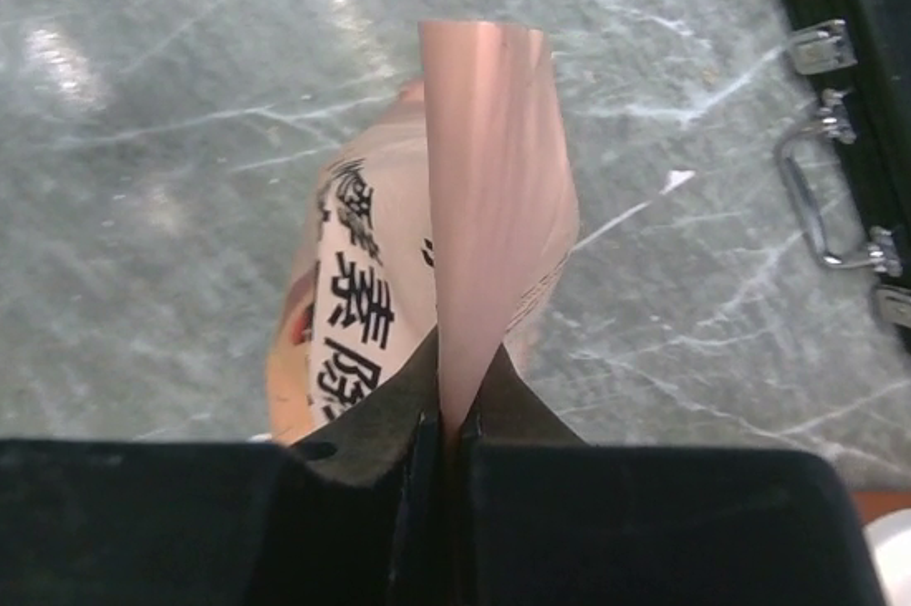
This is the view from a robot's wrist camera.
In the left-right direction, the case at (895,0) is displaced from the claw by 22.8 cm to the right.
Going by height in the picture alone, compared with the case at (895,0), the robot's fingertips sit lower.
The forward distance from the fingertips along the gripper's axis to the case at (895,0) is 25.4 cm.
